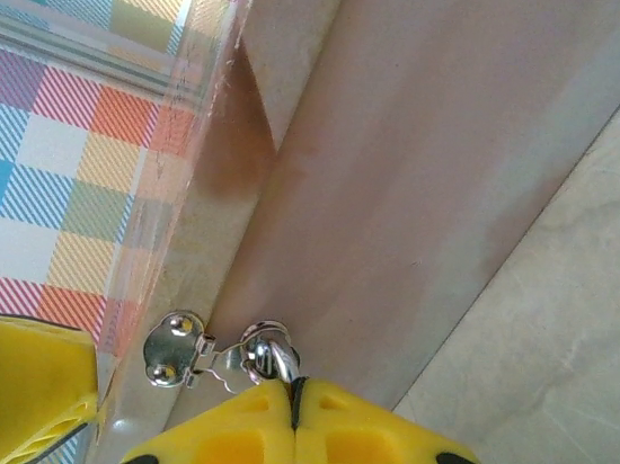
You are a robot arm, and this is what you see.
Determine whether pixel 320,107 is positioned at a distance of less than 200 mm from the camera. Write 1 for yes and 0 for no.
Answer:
1
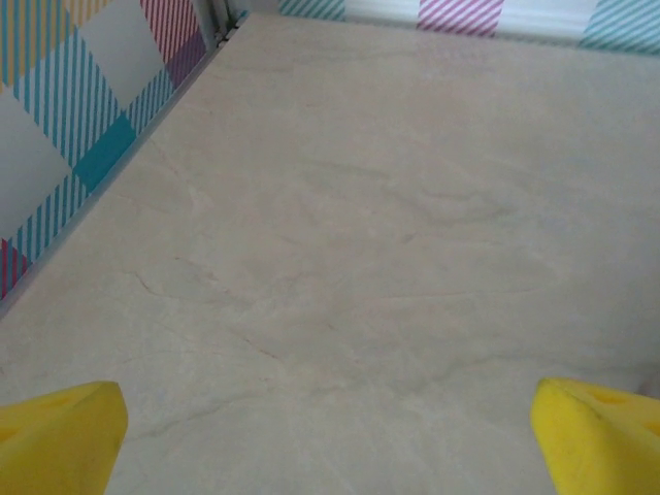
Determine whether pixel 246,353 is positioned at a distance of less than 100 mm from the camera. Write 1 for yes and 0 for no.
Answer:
0
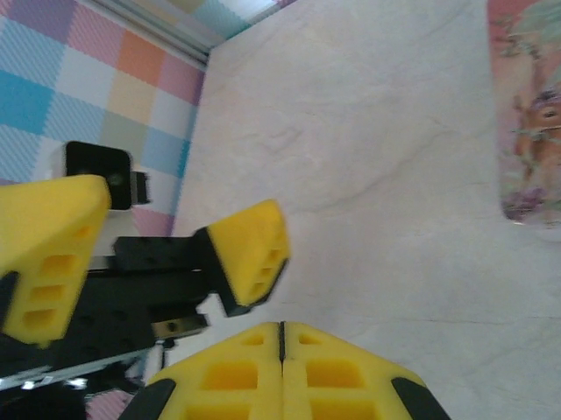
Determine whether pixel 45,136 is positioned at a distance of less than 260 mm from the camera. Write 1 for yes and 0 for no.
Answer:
0
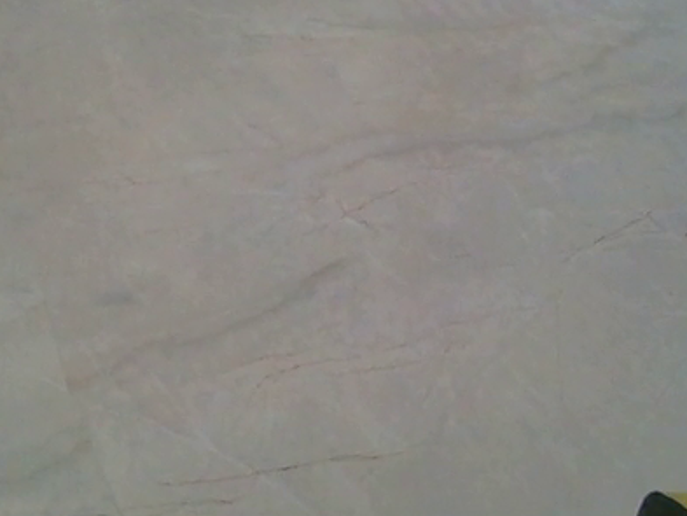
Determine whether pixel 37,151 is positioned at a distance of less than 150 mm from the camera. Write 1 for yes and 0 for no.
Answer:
0
